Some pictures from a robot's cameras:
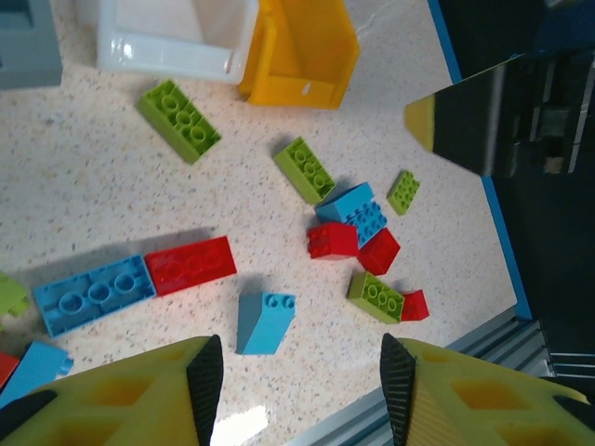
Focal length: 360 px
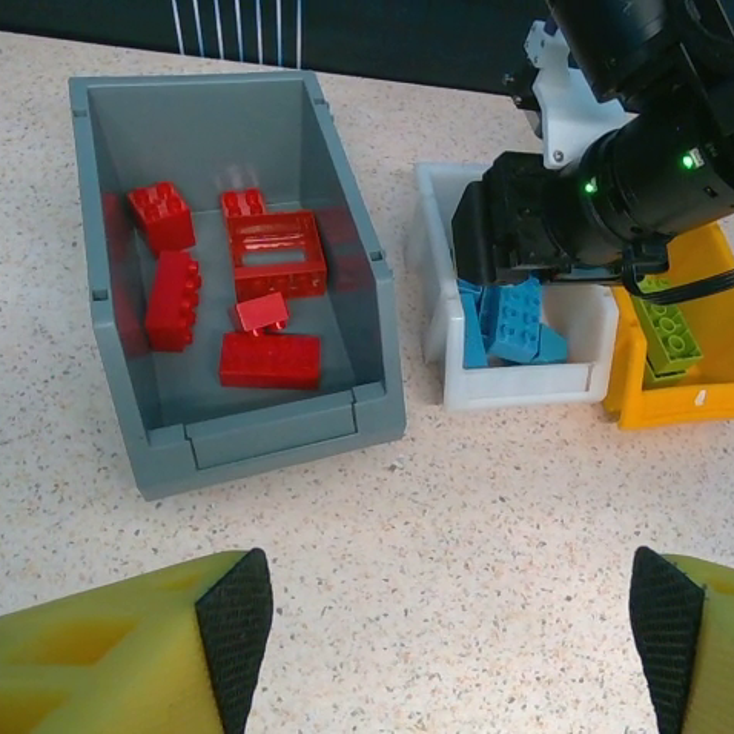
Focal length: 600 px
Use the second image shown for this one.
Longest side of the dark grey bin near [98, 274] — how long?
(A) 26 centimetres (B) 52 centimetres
(A)

